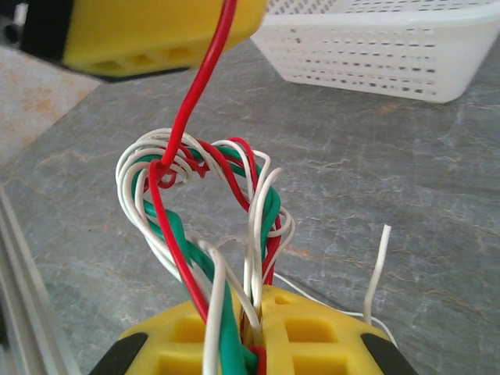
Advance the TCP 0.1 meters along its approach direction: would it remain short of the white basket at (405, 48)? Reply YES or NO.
YES
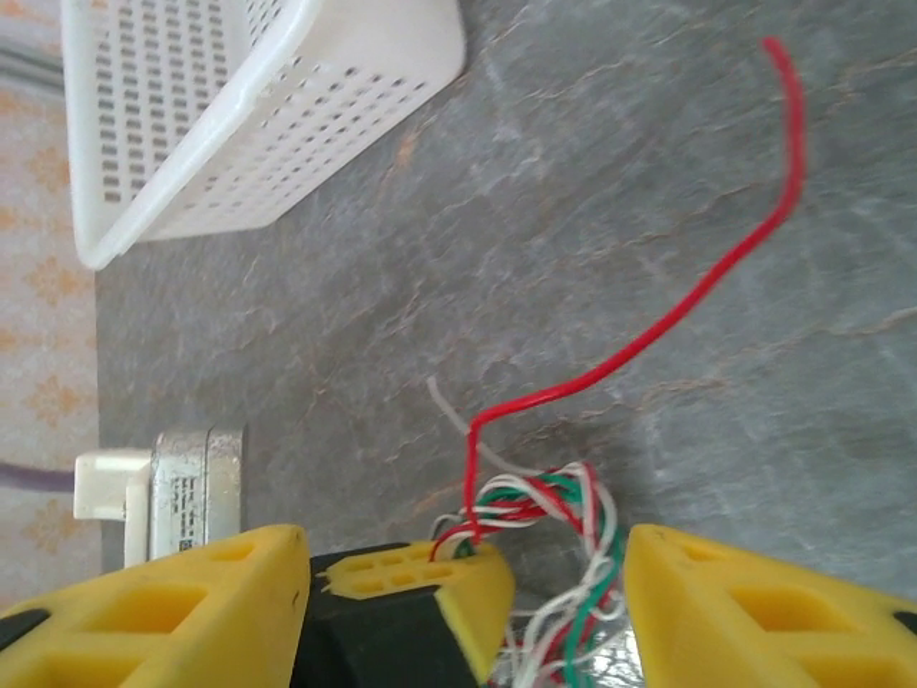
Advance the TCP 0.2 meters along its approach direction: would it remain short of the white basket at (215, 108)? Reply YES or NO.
NO
